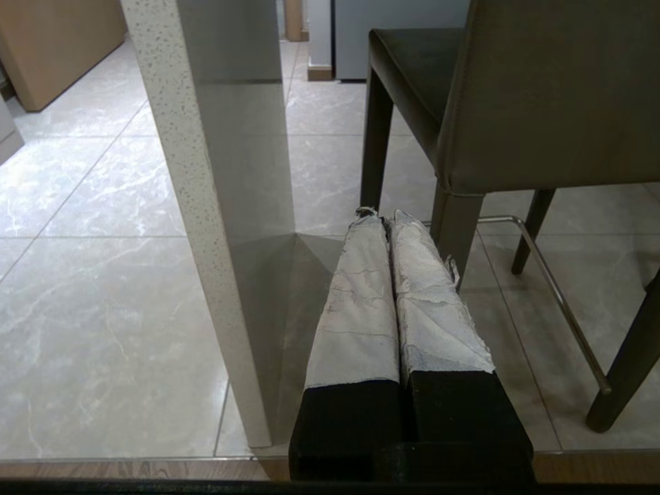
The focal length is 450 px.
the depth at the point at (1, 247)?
Maybe 120.5 cm.
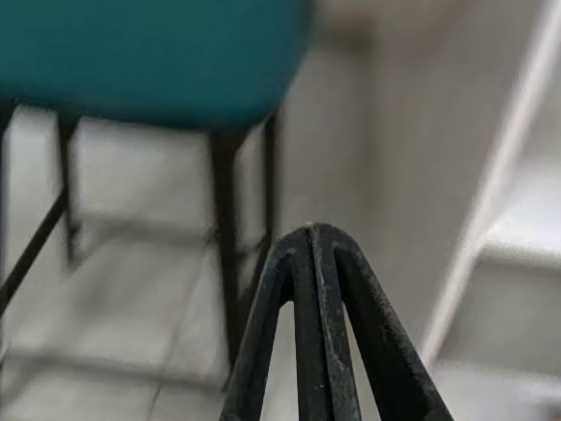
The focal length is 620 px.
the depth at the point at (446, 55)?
Maybe 90.8 cm.
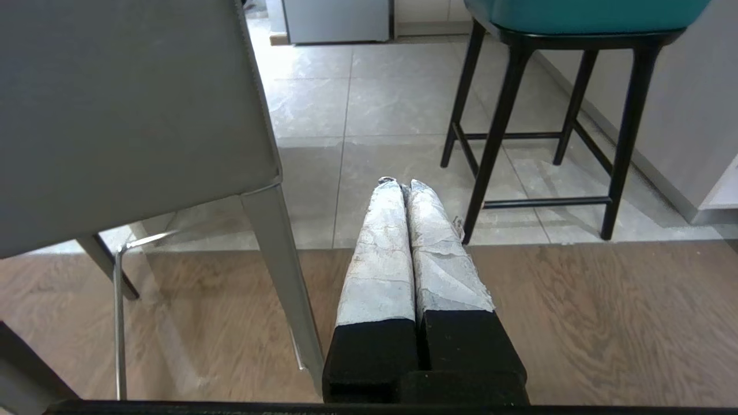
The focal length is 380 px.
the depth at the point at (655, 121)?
Maybe 111.5 cm.
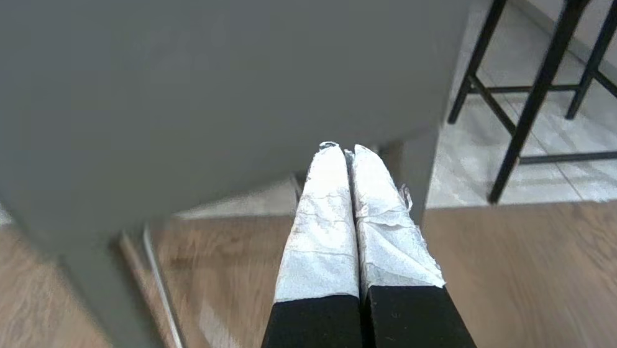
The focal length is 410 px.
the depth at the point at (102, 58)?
Maybe 23.8 cm.
